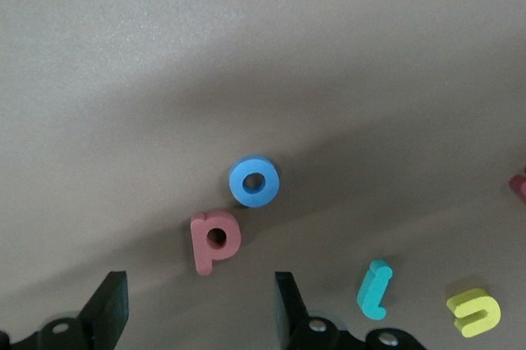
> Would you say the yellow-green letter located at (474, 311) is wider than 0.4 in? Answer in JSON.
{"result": true}
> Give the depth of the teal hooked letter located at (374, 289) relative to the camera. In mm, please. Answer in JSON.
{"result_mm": 197}
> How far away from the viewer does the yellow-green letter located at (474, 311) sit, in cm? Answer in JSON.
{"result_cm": 20.3}
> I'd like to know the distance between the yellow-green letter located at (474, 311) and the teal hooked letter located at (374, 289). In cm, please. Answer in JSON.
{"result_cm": 6.0}
